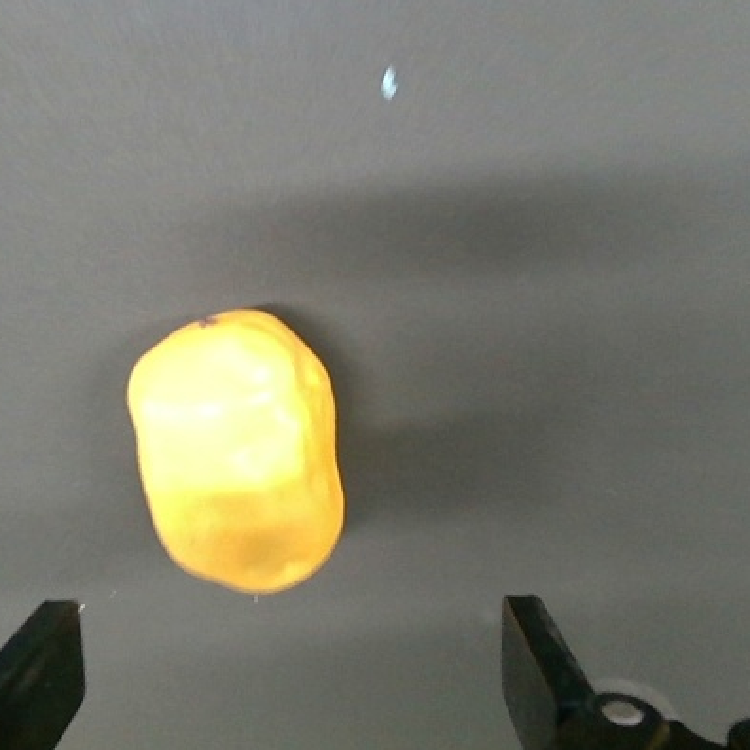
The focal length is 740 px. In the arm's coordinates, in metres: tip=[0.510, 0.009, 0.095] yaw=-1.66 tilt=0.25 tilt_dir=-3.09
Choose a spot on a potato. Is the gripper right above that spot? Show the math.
Potato: at (237, 449)
Where the gripper would land: (299, 511)
Gap right in the image ≈ -0.017 m
Gap up in the image ≈ 0.021 m
Image right, in the arm's axes = (cos(yaw), sin(yaw)) = (cos(-1.66), sin(-1.66)) = (-0.089, -0.996)
Image up, in the arm's axes = (-sin(yaw), cos(yaw)) = (0.996, -0.089)
Move = gap right × image right + gap up × image up = -0.017 × (-0.089, -0.996) + 0.021 × (0.996, -0.089) = (0.022, 0.015) m
Target = tip + move = (0.510, 0.009) + (0.022, 0.015) = (0.532, 0.024) m
Distance to move = √(0.022² + 0.015²) = 0.027 m
Lined up (within 0.02 m)? 0.027 ≥ 0.02, so no
